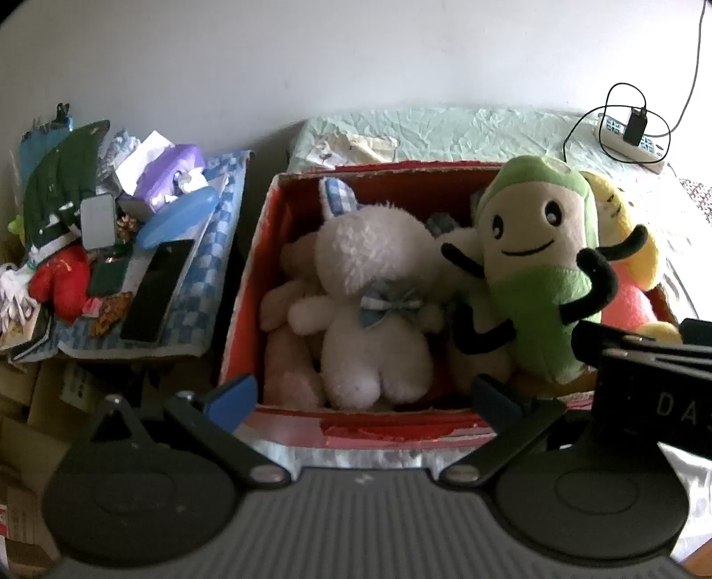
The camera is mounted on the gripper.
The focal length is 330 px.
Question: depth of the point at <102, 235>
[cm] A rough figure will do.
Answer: In this image, the depth of the point at <102, 235> is roughly 37 cm.

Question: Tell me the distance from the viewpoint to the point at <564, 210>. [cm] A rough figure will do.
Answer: Relative to the camera, the point at <564, 210> sits at a depth of 14 cm.

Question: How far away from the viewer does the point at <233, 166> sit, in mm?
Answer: From where the picture was taken, the point at <233, 166> is about 516 mm away.

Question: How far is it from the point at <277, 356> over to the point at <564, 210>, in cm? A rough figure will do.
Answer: A straight line from the point at <277, 356> to the point at <564, 210> would be 18 cm long.

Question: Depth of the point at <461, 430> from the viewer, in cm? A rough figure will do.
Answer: Measured from the camera, the point at <461, 430> is 16 cm away.

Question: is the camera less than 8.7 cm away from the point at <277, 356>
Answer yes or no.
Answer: no

